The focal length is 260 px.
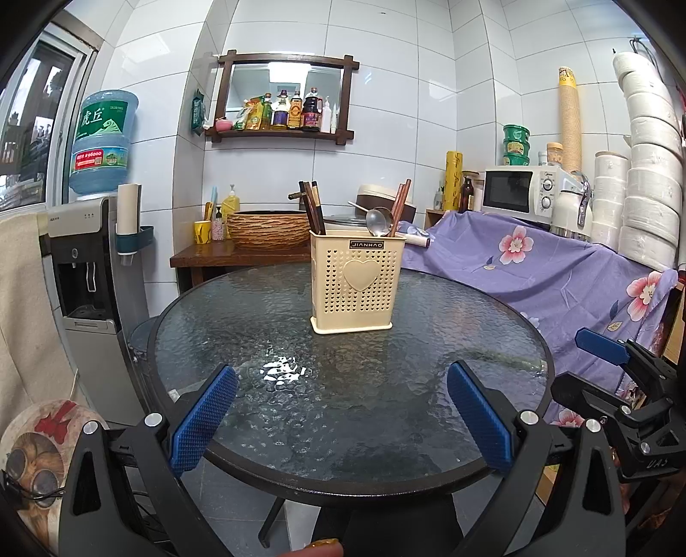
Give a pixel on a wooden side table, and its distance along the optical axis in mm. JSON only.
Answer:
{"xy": [223, 257], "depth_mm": 897}

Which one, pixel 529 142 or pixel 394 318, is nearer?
pixel 394 318

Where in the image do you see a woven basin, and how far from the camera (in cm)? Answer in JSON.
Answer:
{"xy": [269, 229], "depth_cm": 93.4}

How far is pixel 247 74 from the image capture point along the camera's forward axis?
1.018m

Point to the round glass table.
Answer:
(300, 406)

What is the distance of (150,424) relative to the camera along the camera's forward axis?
61 mm

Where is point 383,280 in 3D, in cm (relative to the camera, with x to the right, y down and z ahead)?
(6.5, -1.3, 41.3)

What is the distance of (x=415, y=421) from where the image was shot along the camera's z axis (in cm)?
24.8

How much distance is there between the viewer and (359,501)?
158 mm

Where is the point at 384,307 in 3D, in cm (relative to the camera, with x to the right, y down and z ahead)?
(6.8, 3.1, 43.2)

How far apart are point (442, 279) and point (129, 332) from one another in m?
1.135

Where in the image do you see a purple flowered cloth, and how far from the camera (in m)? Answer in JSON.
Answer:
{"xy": [535, 274], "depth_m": 0.707}

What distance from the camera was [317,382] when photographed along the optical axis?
30.7cm

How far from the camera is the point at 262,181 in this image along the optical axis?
4.116 feet

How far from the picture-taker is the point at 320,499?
16.0 cm

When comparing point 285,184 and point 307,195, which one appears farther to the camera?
point 285,184

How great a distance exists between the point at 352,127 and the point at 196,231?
3.229 feet

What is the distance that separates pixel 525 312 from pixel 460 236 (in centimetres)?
53.7

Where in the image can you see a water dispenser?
(86, 265)

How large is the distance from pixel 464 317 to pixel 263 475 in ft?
1.580

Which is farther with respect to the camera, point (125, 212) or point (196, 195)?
point (196, 195)

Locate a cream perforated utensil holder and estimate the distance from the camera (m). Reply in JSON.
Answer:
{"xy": [355, 284], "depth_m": 0.402}

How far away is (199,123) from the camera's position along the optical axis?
83.9 cm
